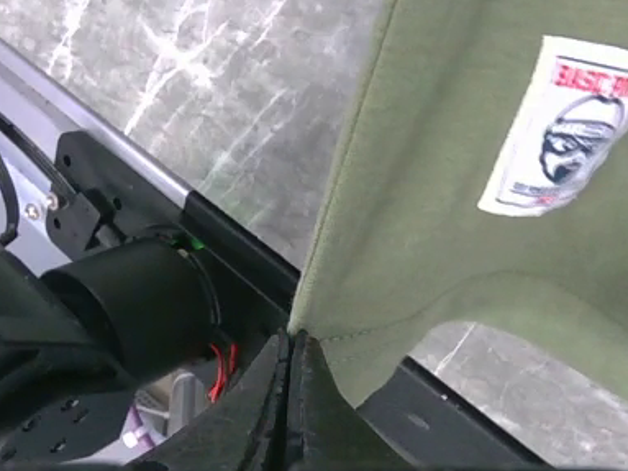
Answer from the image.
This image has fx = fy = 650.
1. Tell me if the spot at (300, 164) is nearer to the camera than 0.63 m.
yes
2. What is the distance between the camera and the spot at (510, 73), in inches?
6.2 in
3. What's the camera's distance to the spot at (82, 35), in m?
0.315 m
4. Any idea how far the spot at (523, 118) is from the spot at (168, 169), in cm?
18.9 cm
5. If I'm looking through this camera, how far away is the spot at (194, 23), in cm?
27.4 cm
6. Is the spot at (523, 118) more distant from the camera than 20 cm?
no
